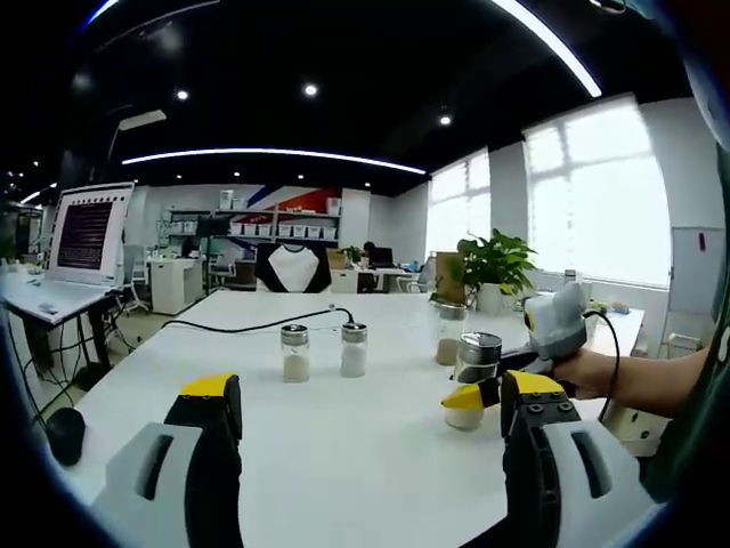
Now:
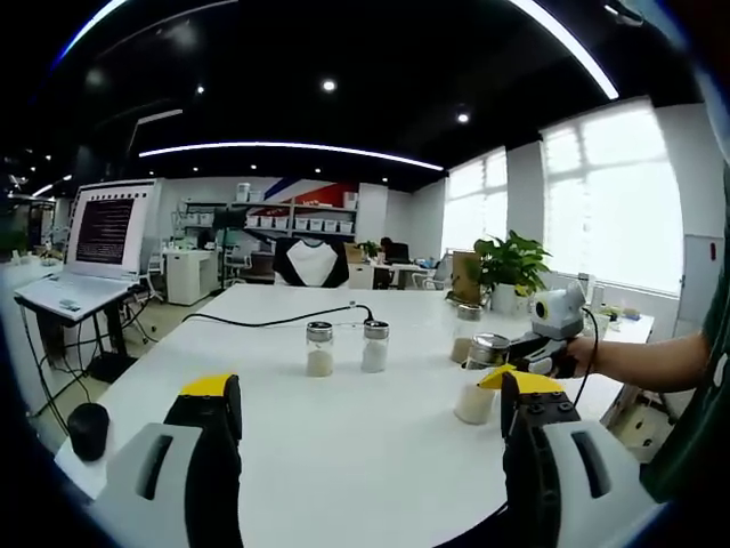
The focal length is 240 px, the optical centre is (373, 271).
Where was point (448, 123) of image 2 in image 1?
[431, 126]
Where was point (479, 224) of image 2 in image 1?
[463, 225]
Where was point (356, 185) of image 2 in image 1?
[339, 191]
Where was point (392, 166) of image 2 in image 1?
[375, 170]
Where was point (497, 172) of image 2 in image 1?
[480, 174]
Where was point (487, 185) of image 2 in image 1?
[470, 187]
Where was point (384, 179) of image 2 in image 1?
[367, 184]
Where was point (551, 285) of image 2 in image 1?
[537, 284]
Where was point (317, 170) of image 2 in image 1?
[300, 176]
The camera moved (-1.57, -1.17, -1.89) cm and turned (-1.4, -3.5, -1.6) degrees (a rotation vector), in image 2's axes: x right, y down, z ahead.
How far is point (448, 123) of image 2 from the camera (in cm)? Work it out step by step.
In image 1: (431, 126)
Lens distortion: too large to triangulate
Depth: about 281.1 cm
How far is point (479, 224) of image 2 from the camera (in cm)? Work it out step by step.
In image 1: (463, 225)
Lens distortion: too large to triangulate
Depth: about 340.0 cm
